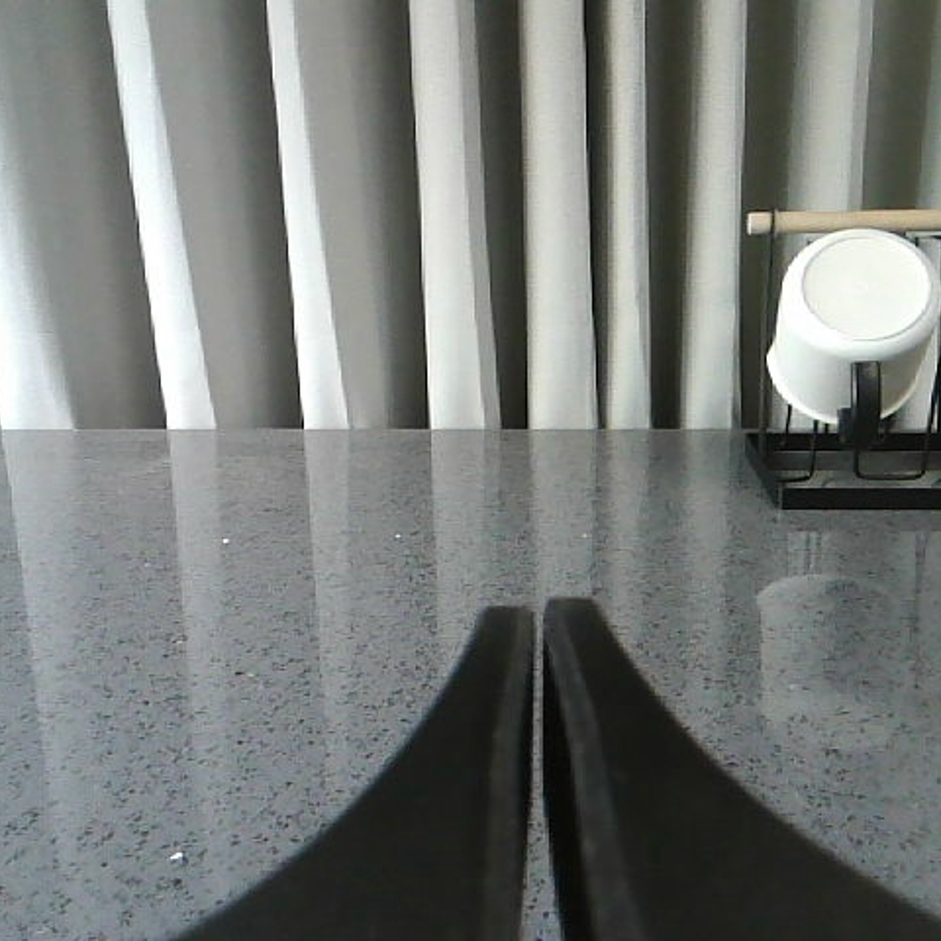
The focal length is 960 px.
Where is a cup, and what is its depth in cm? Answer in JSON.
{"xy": [861, 295], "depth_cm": 54.8}
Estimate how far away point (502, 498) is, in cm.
62.6
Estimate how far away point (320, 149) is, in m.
0.73
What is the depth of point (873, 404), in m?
0.55
